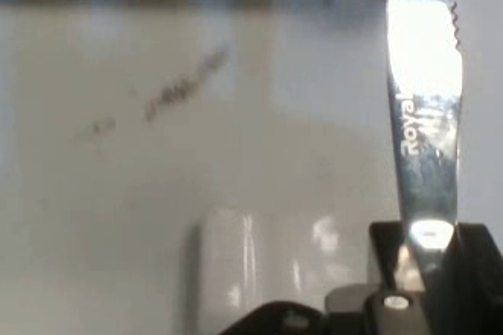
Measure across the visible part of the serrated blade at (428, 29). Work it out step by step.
Physical size ≈ 1.4 cm
Endpoints: (387, 32), (456, 28)
Size in the image = √((456 - 387)² + (32 - 28)²) = 69 px
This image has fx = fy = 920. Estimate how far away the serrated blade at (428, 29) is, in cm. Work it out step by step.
Depth = focal length · physical size / size in the image = 920 · 1.4 / 69 = 18.7 cm
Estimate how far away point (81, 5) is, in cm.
38.7
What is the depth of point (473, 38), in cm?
40.2
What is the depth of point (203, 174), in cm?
36.0
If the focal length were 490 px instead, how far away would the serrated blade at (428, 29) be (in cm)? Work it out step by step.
Depth = focal length · physical size / size in the image = 490 · 1.4 / 69 = 9.9 cm
